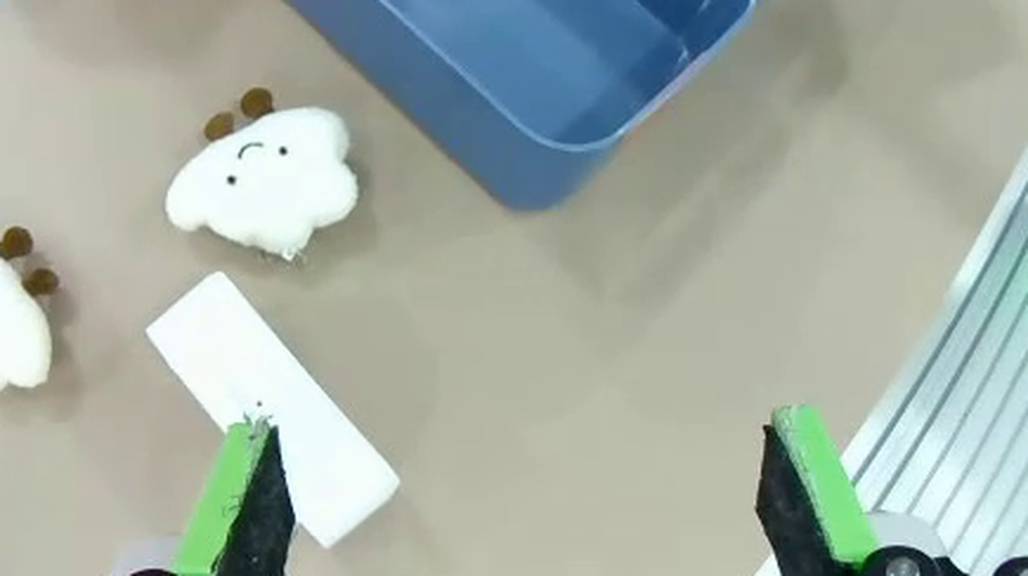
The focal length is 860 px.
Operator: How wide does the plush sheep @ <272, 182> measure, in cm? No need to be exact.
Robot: Approximately 9 cm.
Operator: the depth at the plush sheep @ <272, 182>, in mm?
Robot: Approximately 437 mm.
